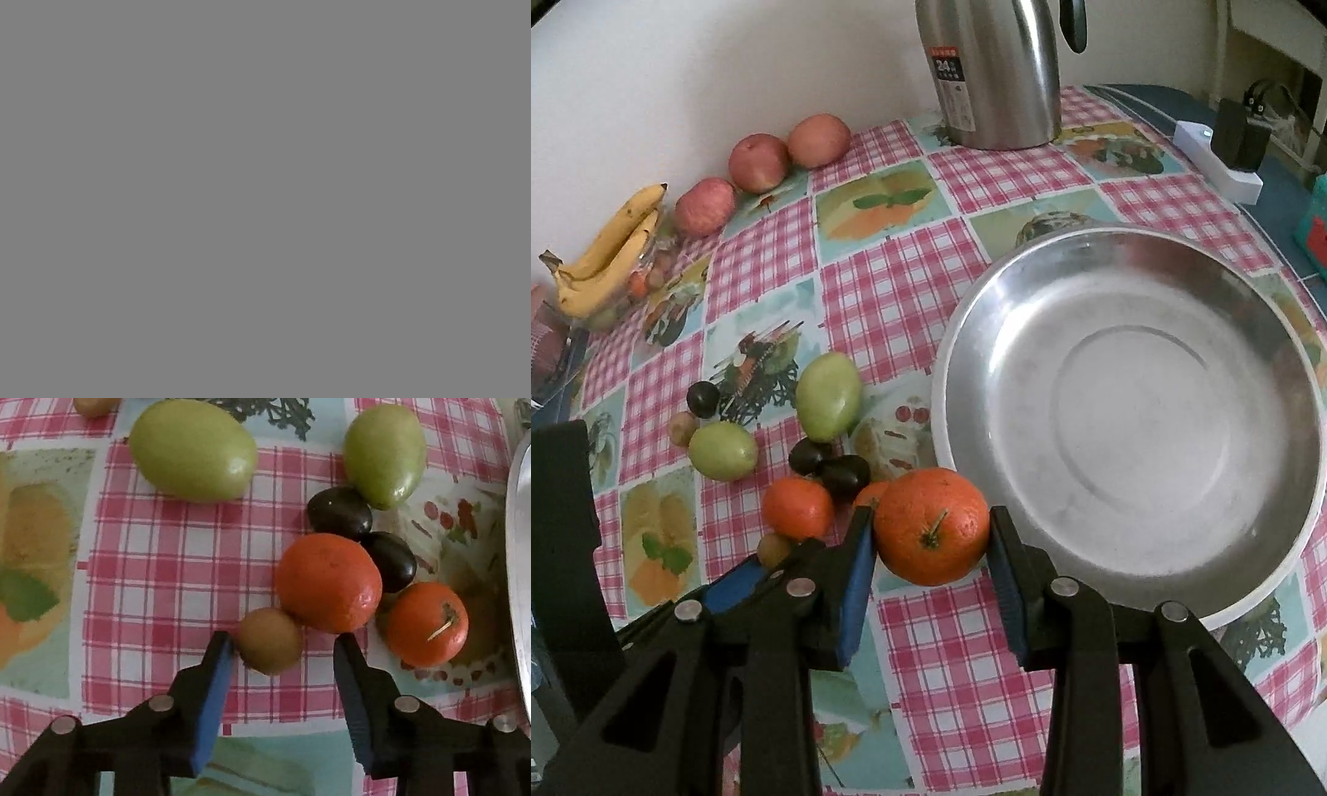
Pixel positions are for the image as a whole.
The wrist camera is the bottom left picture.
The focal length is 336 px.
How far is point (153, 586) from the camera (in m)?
0.131
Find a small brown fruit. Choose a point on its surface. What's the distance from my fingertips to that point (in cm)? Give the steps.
Where the fingertips would meet: pixel (279, 639), depth: about 13.1 cm
Small brown fruit: pixel (269, 640), depth: about 11.2 cm
Ahead = object depth - fingertip depth = 11.2 - 13.1 = -1.9 cm
Right of the fingertips: about -0.3 cm
Down from the fingertips: about -0.4 cm
Total distance = sqrt(ahead^2 + right^2 + down^2) = sqrt((-1.9)^2 + (-0.3)^2 + (-0.4)^2) = 2.0 cm
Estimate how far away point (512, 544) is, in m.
0.132
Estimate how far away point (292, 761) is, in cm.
12.5
